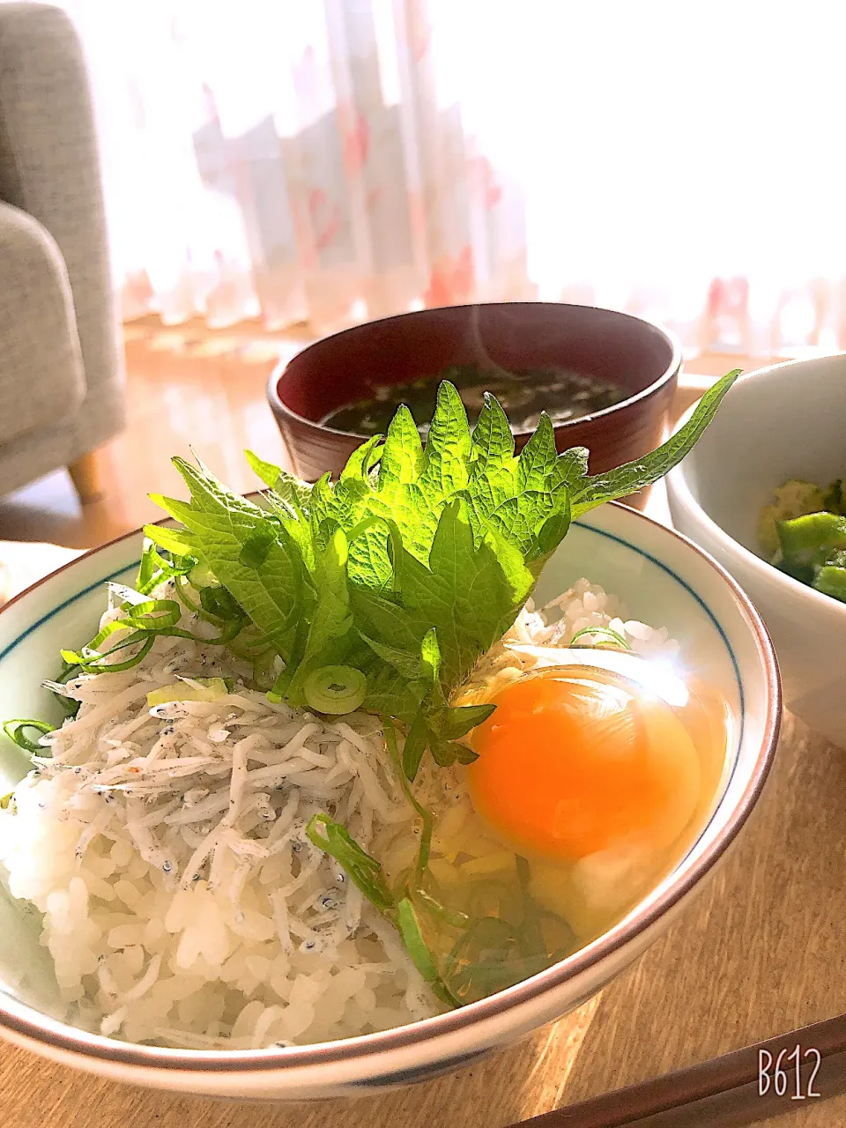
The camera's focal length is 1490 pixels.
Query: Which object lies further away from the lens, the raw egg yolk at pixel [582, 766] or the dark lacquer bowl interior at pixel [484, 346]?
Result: The dark lacquer bowl interior is farther.
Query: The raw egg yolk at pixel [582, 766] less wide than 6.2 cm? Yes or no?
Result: Yes
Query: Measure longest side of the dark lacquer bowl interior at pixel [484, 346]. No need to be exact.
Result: I'd put the dark lacquer bowl interior at pixel [484, 346] at 11 cm.
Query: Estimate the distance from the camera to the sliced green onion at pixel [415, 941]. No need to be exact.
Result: Looks like 26 cm.
